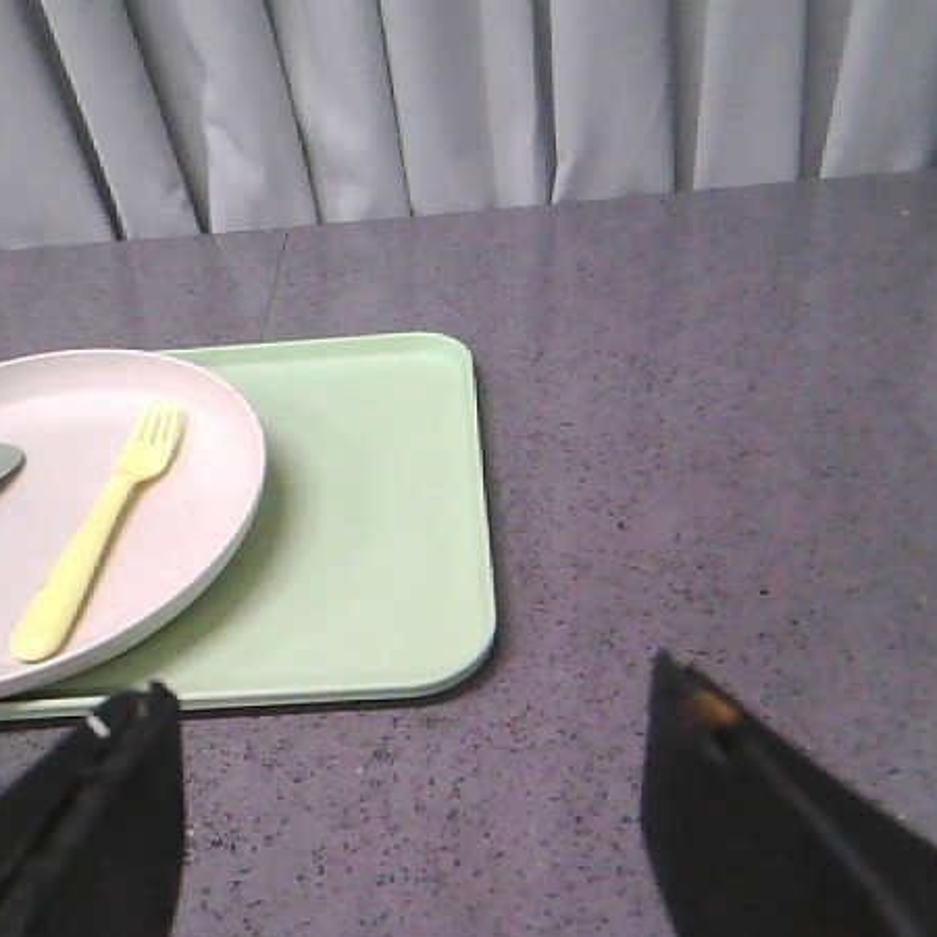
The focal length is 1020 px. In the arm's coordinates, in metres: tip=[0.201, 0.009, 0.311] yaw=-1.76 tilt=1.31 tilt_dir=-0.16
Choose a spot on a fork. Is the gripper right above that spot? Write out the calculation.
Fork: at (48, 619)
Spot straight below the gripper: below the image
Gap right in the image ≈ -0.172 m
Gap up in the image ≈ 0.243 m
Image right, in the arm's axes = (cos(yaw), sin(yaw)) = (cos(-1.76), sin(-1.76)) = (-0.188, -0.982)
Image up, in the arm's axes = (-sin(yaw), cos(yaw)) = (0.982, -0.188)
Move = gap right · image right + gap up · image up = -0.172 · (-0.188, -0.982) + 0.243 · (0.982, -0.188) = (0.271, 0.123) m
Goal = tip + move = (0.201, 0.009) + (0.271, 0.123) = (0.472, 0.132) m
Length of the move = √(0.271² + 0.123²) = 0.298 m
Lined up (within 0.02 m)? 0.298 ≥ 0.02, so no
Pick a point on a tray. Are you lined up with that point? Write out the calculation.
Tray: at (355, 594)
Spot straight below the gripper: below the image
Gap right in the image ≈ -0.043 m
Gap up in the image ≈ 0.246 m
Image right, in the arm's axes = (cos(yaw), sin(yaw)) = (cos(-1.76), sin(-1.76)) = (-0.188, -0.982)
Image up, in the arm's axes = (-sin(yaw), cos(yaw)) = (0.982, -0.188)
Move = gap right · image right + gap up · image up = -0.043 · (-0.188, -0.982) + 0.246 · (0.982, -0.188) = (0.250, -0.004) m
Goal = tip + move = (0.201, 0.009) + (0.250, -0.004) = (0.451, 0.005) m
Length of the move = √(0.250² + (-0.004)²) = 0.250 m
Lined up (within 0.02 m)? 0.250 ≥ 0.02, so no
